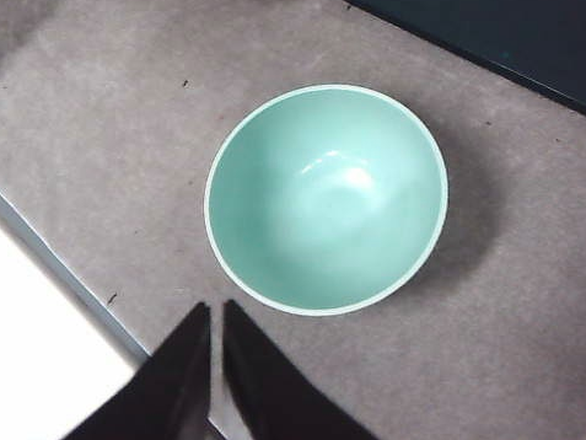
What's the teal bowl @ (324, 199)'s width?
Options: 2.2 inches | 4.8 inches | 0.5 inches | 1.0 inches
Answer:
4.8 inches
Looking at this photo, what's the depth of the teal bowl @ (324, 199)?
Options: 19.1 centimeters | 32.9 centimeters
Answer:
32.9 centimeters
